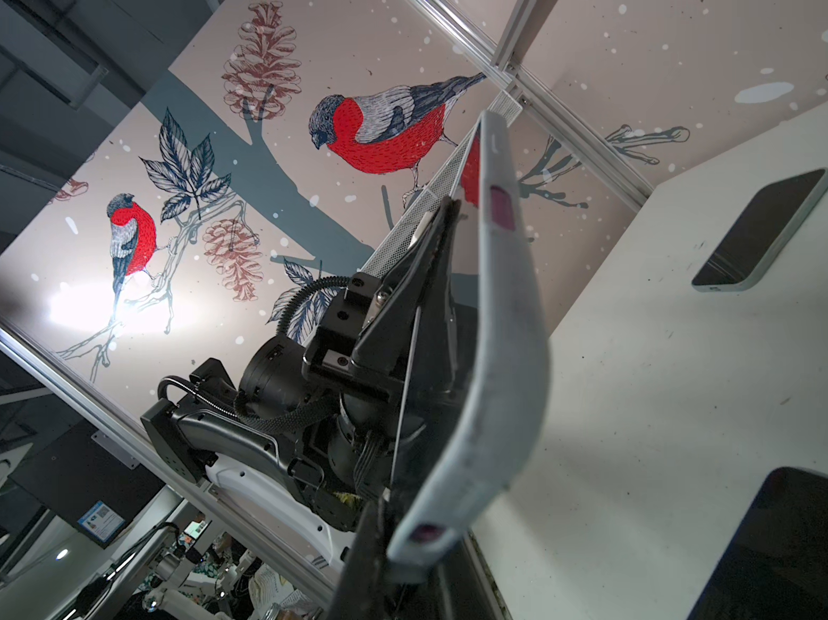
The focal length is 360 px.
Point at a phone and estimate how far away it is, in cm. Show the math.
Pixel: (775, 213)
Edge pixels: (717, 291), (805, 173)
Size in the image = sqrt((805 - 717)**2 + (291 - 173)**2) = 147 px
Real size ~ 15.5 cm
Depth = focal length * real size / size in the image = 360 * 15.5 / 147 = 38.0 cm
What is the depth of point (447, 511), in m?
0.06
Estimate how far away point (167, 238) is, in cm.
73.0
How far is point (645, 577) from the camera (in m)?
0.28
